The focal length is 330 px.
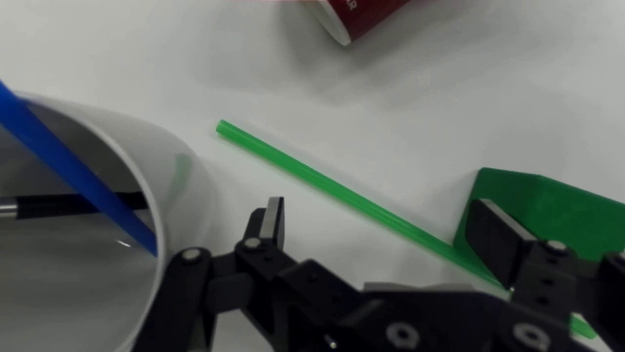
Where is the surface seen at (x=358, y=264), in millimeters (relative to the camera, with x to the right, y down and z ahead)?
(30, 53, 197)

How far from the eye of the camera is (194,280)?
95 mm

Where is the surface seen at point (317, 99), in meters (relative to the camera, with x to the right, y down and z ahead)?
(0.006, -0.043, 0.188)

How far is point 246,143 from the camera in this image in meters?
0.186

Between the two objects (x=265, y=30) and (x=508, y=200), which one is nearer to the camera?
(x=508, y=200)

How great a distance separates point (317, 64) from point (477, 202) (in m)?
0.109

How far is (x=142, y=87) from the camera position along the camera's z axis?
0.609 feet

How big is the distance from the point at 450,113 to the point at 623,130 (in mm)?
100

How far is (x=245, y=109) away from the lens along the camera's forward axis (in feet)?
0.616

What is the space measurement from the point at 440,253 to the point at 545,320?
12.7 centimetres

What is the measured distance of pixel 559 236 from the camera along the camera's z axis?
14.4 centimetres

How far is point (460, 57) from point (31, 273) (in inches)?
9.18

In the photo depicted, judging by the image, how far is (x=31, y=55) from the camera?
7.22 inches

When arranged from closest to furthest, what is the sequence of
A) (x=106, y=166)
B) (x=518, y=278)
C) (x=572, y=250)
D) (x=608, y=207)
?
1. (x=518, y=278)
2. (x=572, y=250)
3. (x=608, y=207)
4. (x=106, y=166)

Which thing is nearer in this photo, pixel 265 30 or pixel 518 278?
pixel 518 278

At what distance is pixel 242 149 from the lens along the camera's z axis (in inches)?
7.47

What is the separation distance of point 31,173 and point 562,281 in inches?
7.39

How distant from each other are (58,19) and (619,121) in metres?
0.318

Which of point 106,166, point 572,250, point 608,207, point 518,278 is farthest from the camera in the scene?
point 106,166

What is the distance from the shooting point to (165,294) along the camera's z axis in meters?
0.090

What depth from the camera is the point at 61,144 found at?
3.98 inches

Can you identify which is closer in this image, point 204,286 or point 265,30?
point 204,286

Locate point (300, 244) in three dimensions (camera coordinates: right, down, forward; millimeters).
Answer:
(-4, 40, 195)
